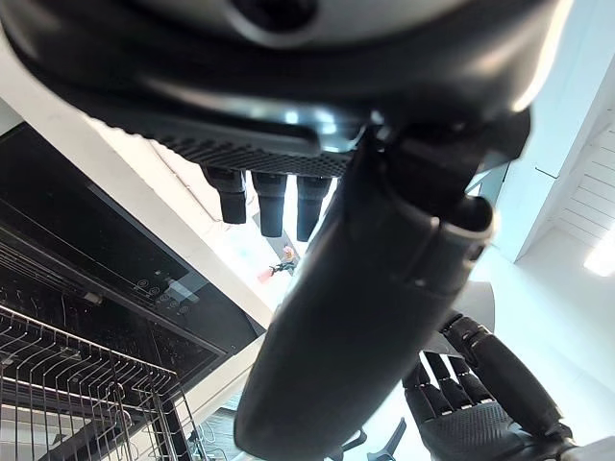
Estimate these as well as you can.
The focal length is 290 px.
I'd like the distance from the camera to the spot at pixel (33, 243). Answer in inches. Leave out the unit.
12.9

Along the viewing direction, how far away is the spot at pixel (91, 171) (inches)? Leave out the unit.
10.9

What's the distance to the spot at pixel (331, 234) from the camera position (inches)? Leave out the unit.
2.4

what depth is the spot at pixel (319, 170) at
Answer in inches. Leave out the unit.
3.1

What's the distance to the spot at pixel (482, 83) from the camera position (inches)? Leave out the unit.
1.8

Tell me: the spot at pixel (72, 145) or the spot at pixel (44, 203), which is nearer the camera?
spot at pixel (72, 145)

how far is the spot at pixel (319, 170) from the spot at pixel (91, 171) in real life
Answer in inches. Leave out the unit.
11.8

